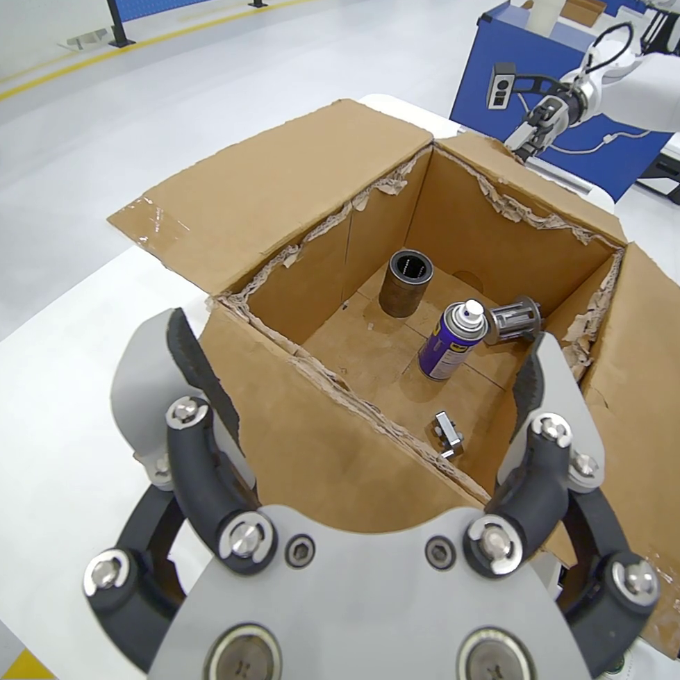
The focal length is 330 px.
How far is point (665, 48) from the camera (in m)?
1.611
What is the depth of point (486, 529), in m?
0.058
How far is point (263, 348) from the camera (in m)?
0.199
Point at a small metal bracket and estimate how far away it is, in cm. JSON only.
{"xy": [448, 435], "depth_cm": 32.3}
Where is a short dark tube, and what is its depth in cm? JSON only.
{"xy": [408, 283], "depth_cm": 35.9}
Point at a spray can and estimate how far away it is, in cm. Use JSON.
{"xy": [453, 340], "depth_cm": 31.1}
